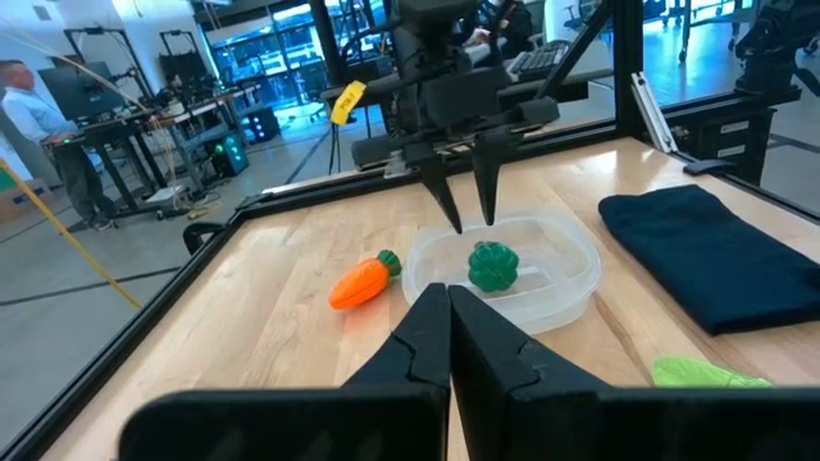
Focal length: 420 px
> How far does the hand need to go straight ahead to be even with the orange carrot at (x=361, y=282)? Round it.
That'd be 12 in.
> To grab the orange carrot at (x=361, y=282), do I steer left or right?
My answer: left.
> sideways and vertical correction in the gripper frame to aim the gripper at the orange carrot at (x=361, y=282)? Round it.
Go 3 in to the left and 6 in down.
